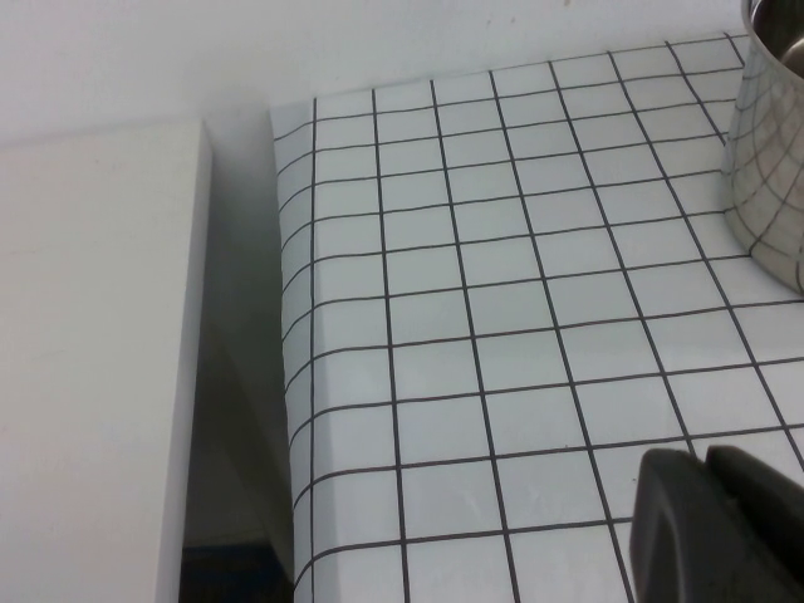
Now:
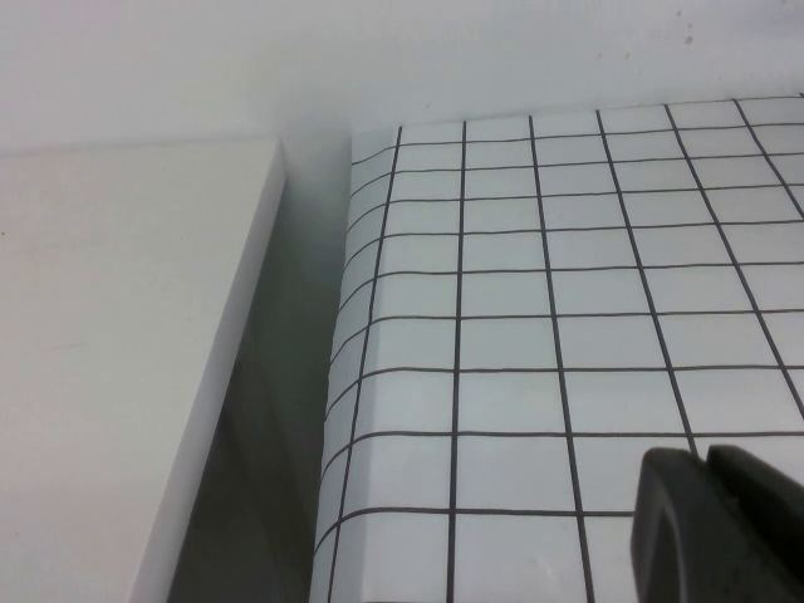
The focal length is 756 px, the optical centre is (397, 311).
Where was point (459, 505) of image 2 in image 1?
[403, 461]
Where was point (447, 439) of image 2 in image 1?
[389, 407]
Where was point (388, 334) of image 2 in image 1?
[330, 318]
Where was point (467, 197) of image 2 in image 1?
[383, 174]
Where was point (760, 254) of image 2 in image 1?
[627, 214]
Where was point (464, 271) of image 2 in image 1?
[387, 251]
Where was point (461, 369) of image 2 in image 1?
[394, 345]
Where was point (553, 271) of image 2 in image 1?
[461, 245]
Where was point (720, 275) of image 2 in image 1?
[595, 237]
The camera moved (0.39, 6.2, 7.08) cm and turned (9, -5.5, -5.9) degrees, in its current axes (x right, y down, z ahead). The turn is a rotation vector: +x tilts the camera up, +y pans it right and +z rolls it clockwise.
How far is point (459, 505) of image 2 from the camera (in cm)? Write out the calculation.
Match in image 1: (403, 461)
Lens distortion: small
Corrected for the turn = (403, 461) rotated by (-9, 5.5, 5.9) degrees = (455, 594)
Parallax in y = 594 − 505 = 89 px
Pixels from centre = 594 − 311 = 283 px
Depth = (focal length × move down − pixels from centre × move ahead) / parallax = (756 × 6.2 − 283 × 7.08) / 89 = (4687.2 − 2003.64) / 89 = 2683.56 / 89 = 30.2 cm
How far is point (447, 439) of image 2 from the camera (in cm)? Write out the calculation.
Match in image 1: (389, 407)
Lens distortion: small
Corrected for the turn = (389, 407) rotated by (-9, 5.5, 5.9) degrees = (446, 534)
Parallax in y = 534 − 439 = 95 px
Pixels from centre = 534 − 311 = 223 px
Depth = (focal length × move down − pixels from centre × move ahead) / parallax = (756 × 6.2 − 223 × 7.08) / 95 = (4687.2 − 1578.84) / 95 = 3108.36 / 95 = 32.7 cm
